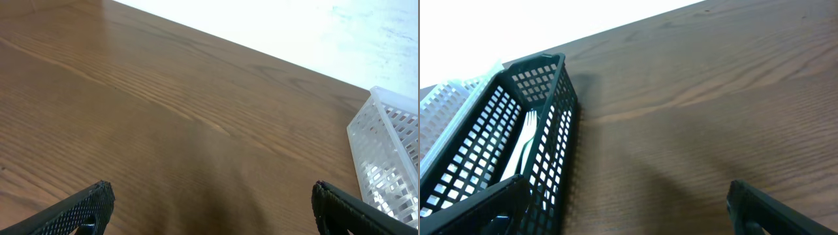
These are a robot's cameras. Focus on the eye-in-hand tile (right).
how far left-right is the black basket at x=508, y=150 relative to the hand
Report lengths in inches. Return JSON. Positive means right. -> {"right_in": -7.2}
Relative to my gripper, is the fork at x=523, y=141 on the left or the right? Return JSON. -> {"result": "left"}
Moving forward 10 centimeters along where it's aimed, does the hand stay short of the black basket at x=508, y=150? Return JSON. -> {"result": true}
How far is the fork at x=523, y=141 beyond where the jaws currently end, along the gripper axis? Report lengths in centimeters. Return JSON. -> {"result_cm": 20.4}
